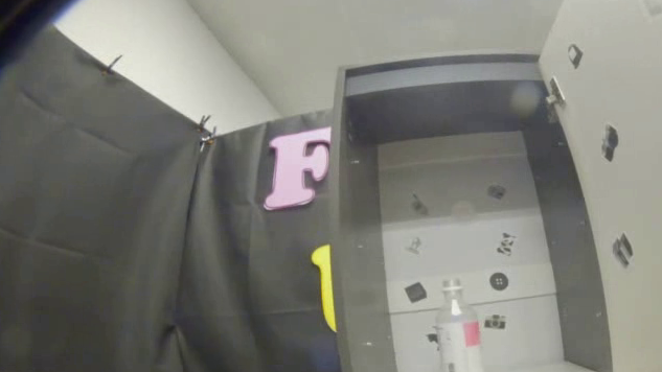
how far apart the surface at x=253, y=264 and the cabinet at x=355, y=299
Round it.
about 0.7 m
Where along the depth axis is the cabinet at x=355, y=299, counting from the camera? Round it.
about 0.4 m
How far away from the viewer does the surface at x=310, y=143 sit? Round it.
about 1.2 m
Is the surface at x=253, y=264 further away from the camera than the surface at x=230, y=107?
nope
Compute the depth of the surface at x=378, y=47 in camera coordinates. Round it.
about 2.4 m
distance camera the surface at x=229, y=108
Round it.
about 2.4 m
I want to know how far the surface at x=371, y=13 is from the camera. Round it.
about 2.1 m
